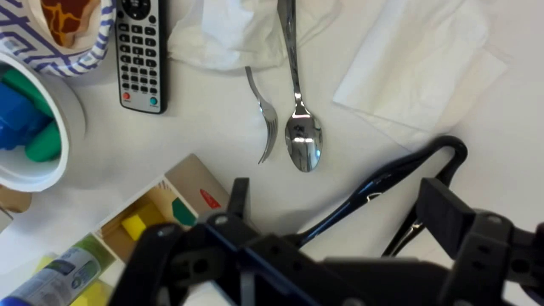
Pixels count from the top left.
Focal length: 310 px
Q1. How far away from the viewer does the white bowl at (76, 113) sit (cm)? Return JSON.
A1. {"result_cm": 35.1}

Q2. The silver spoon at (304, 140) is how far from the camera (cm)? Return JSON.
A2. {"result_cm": 32.0}

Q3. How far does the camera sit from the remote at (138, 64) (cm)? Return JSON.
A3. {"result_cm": 31.2}

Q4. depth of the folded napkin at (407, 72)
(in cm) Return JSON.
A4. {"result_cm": 27.3}

